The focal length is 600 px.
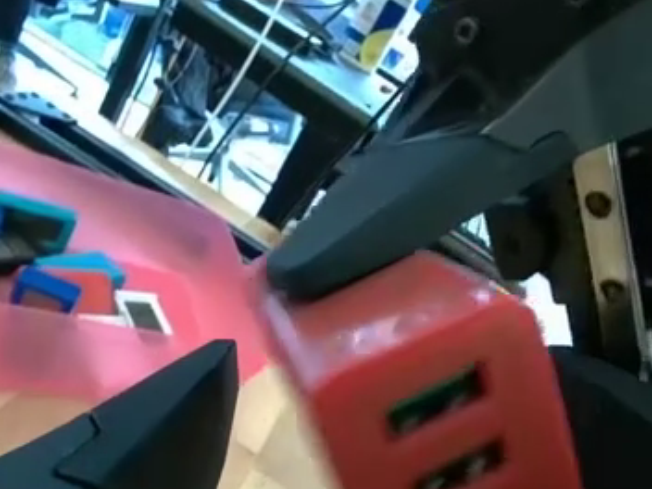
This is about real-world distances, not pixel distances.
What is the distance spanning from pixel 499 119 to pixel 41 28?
11.230 feet

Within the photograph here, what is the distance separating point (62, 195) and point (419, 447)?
46.1cm

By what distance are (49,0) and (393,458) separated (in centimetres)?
286.4

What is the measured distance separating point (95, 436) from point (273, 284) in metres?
0.03

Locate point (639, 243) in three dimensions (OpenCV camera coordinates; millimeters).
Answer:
(70, 0, 133)

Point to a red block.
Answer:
(447, 410)

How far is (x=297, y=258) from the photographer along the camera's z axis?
84mm

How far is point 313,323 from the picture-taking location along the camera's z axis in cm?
8.1

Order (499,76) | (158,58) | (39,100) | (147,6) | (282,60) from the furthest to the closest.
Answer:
(158,58) > (147,6) > (282,60) > (39,100) > (499,76)

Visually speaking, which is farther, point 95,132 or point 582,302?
point 95,132

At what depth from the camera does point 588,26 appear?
0.10 meters

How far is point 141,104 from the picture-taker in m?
2.25

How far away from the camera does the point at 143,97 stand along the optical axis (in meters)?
2.23

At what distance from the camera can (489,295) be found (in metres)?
0.07

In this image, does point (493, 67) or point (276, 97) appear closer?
point (493, 67)

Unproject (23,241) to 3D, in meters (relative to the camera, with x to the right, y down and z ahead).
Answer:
(-0.220, -0.002, 0.436)

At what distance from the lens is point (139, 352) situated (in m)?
0.35

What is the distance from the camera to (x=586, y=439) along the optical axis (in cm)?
8.9
